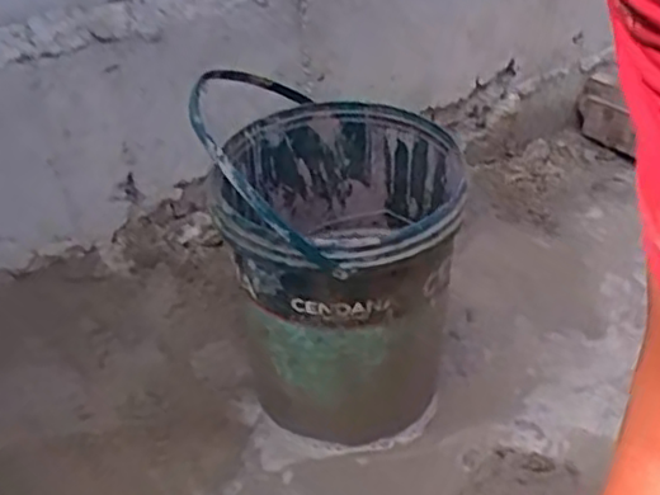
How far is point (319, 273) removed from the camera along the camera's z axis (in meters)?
0.921

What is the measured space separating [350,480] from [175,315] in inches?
16.69

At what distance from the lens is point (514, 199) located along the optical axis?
5.450 feet

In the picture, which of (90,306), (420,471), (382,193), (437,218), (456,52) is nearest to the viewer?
(437,218)

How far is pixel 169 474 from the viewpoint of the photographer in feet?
3.468

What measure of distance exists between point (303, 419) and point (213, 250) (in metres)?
0.401

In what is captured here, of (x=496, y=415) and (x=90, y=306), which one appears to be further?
(x=90, y=306)

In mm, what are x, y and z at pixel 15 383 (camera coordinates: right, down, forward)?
(-448, 195, 1180)

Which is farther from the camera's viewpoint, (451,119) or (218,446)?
(451,119)

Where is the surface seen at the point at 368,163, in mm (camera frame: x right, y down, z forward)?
(55, -120, 1176)

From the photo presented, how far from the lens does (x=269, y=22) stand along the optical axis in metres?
1.331

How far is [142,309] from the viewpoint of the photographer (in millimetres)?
1329

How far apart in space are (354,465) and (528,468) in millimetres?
221

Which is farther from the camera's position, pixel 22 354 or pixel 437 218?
pixel 22 354

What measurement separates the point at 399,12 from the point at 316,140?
15.37 inches

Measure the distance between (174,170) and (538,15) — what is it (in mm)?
783

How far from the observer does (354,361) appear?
102.6 cm

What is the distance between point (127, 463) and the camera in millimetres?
1041

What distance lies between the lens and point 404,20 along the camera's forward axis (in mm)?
1449

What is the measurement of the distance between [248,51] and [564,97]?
70.2 cm

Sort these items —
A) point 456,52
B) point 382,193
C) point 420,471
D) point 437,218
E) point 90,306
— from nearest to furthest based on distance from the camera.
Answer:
1. point 437,218
2. point 420,471
3. point 382,193
4. point 90,306
5. point 456,52

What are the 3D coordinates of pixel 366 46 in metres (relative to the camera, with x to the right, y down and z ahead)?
(0.062, -0.347, 1.431)

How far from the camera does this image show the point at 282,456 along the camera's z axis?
110.3 cm
